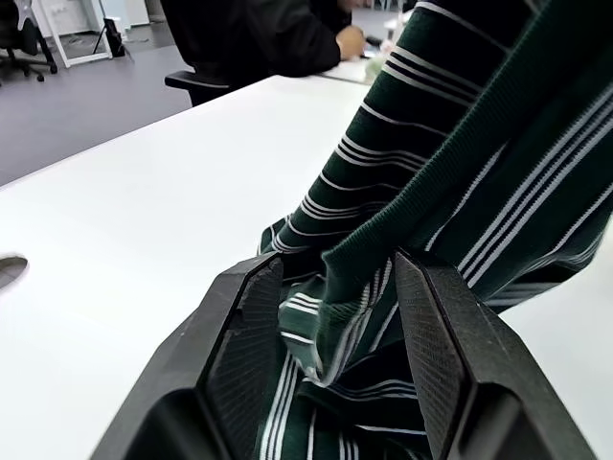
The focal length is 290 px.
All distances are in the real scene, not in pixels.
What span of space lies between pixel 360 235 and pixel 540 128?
0.190 feet

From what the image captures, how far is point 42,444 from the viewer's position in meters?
0.163

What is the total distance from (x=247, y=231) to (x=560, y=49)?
271 mm

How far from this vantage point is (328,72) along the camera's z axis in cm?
75.2

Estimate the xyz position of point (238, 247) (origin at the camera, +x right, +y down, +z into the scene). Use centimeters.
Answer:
(-7.6, 0.2, 28.8)

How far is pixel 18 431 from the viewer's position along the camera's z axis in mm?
167

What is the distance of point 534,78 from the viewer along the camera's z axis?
7.3 centimetres

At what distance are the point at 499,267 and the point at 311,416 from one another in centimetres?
12.5

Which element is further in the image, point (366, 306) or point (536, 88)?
point (366, 306)

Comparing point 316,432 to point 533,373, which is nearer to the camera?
point 533,373

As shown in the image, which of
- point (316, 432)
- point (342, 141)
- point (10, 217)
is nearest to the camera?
point (342, 141)

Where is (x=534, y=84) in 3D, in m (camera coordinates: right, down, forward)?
(0.056, -0.041, 0.074)

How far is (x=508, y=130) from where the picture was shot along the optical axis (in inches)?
3.19

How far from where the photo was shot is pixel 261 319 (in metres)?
0.076

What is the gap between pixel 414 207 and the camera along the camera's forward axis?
93 millimetres

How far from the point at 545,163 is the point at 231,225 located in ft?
0.903

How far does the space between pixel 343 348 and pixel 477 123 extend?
9.6 centimetres

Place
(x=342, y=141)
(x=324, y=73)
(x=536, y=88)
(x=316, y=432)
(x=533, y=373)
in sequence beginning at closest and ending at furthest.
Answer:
(x=533, y=373) < (x=536, y=88) < (x=342, y=141) < (x=316, y=432) < (x=324, y=73)

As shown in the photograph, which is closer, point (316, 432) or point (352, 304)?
point (352, 304)

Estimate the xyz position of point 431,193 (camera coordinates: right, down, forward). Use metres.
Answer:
(0.036, -0.016, 0.090)

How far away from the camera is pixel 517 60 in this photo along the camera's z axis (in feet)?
0.235

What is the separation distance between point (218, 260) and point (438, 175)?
0.231 m

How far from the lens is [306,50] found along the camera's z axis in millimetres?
715
